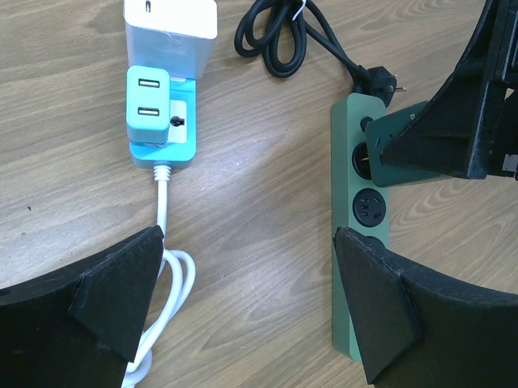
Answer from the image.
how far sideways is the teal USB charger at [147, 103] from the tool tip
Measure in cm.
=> Estimate: 6.3 centimetres to the left.
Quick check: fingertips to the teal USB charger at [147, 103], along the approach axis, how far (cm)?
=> Approximately 8.4 centimetres.
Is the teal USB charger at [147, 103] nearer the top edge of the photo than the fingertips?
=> Yes.
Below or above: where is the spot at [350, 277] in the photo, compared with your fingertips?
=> In the photo, the spot at [350, 277] is below the fingertips.
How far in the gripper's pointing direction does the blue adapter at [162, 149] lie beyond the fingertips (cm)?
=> Close to 9.5 centimetres.
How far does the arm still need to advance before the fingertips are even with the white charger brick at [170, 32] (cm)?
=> 11.8 centimetres.
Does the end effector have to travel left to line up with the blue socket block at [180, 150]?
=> yes
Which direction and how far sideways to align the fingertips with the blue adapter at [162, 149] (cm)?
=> 6.8 centimetres to the left or so.
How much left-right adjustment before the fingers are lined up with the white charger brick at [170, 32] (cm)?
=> Probably 4.9 centimetres to the left.
